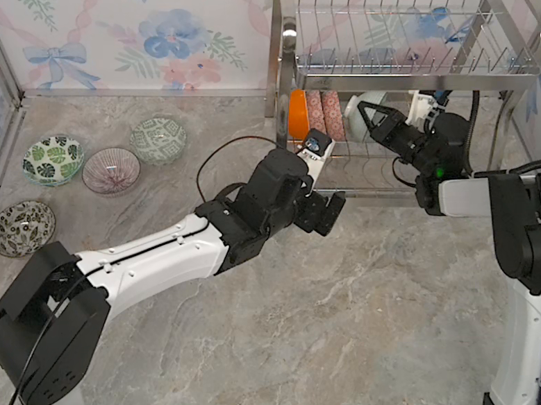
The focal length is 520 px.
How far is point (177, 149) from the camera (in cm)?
110.3
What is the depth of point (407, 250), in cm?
97.8
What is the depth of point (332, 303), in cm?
91.3
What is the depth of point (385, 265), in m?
0.958
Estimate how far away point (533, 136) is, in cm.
119.8
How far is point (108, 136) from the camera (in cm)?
115.0
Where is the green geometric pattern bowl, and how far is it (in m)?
(154, 140), 1.118 m
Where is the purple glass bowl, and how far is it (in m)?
(110, 170), 1.066 m
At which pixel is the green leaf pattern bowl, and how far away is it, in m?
(51, 160), 1.084 m
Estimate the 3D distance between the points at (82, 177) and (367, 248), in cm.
56.5
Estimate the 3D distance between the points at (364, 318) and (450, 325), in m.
0.145
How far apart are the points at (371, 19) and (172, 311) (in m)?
0.736
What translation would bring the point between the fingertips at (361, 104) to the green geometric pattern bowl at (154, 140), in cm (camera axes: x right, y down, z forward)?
-41.9, 6.9, 11.0
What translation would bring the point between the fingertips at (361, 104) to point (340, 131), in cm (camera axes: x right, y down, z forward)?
-3.4, 5.2, 3.2
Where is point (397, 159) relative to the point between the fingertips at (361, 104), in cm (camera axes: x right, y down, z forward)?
5.0, 10.5, -6.5
